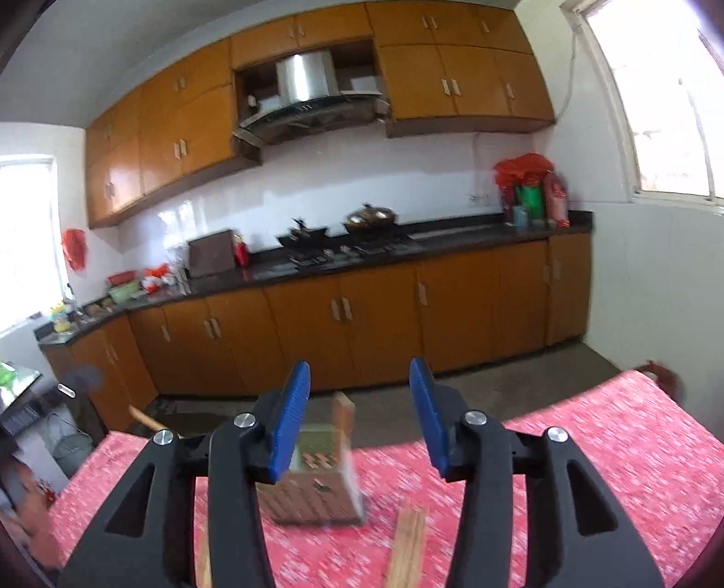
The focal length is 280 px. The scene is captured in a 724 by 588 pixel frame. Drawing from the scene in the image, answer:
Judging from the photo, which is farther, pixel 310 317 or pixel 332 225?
pixel 332 225

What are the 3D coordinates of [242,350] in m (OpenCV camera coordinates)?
(-0.700, 0.328, 1.539)

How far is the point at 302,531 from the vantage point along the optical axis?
0.901 feet

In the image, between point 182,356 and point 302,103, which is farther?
point 182,356

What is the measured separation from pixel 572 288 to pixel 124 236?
11.929ft

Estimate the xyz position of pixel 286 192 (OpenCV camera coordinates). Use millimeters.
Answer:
(-527, -713, 1858)

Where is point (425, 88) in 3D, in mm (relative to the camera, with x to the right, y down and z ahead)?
(372, -1199, 1307)

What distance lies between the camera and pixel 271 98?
165.0 cm

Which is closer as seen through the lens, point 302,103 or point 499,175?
point 302,103

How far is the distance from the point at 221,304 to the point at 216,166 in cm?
87.3

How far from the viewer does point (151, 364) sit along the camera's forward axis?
1.61 metres

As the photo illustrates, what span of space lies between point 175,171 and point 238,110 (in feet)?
1.88

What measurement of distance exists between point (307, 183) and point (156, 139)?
47.22 inches

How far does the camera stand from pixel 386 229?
159.3 cm

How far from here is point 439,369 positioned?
1558 millimetres

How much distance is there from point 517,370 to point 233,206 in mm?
2221

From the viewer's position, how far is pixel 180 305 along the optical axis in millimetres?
1473

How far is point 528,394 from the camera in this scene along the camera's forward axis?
1258 mm

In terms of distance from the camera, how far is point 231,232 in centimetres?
189.0

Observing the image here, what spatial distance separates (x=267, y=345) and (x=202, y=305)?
1.484 ft

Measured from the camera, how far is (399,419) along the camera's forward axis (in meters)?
1.34
